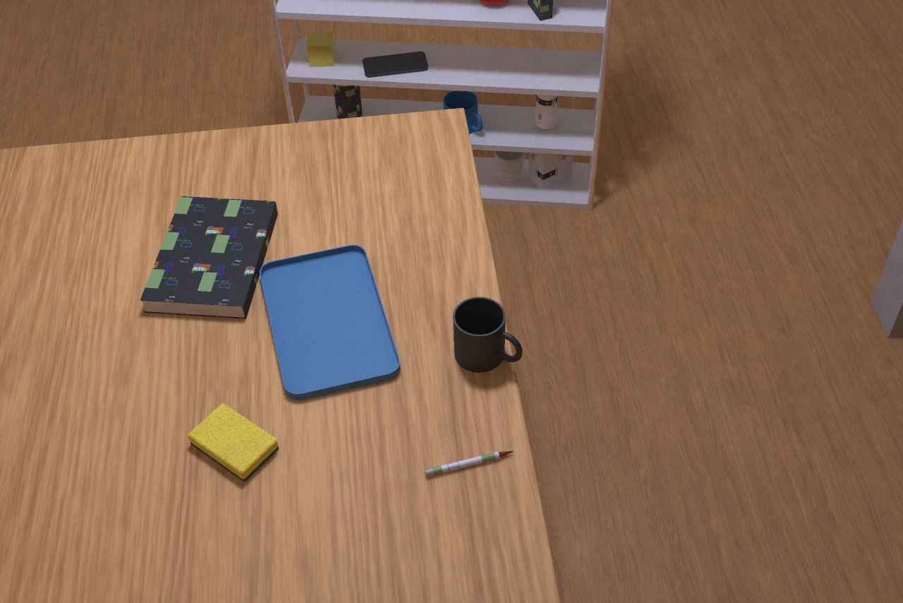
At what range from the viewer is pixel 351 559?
4.791ft

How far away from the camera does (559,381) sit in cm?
246.6

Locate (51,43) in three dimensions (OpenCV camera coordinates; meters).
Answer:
(-1.256, -0.811, 3.411)

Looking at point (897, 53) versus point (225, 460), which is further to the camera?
point (897, 53)

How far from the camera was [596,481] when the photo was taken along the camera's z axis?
2.29 m

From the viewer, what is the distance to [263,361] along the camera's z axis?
169.5cm

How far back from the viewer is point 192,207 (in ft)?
6.21

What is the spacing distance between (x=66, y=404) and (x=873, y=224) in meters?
2.05

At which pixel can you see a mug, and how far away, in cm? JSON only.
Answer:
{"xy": [485, 346], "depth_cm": 162.5}

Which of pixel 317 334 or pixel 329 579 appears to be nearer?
pixel 329 579

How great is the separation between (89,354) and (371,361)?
44.8 cm

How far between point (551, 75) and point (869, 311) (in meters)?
0.95

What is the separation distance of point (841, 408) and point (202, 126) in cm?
188.4

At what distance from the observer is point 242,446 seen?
1.56m

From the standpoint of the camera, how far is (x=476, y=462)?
1.55 metres

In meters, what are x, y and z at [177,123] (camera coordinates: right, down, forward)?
(-0.790, -0.513, 3.128)

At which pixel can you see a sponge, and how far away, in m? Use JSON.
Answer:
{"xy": [233, 442], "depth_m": 1.564}

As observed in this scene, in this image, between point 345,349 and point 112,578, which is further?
point 345,349

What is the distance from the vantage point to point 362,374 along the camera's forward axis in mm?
1669
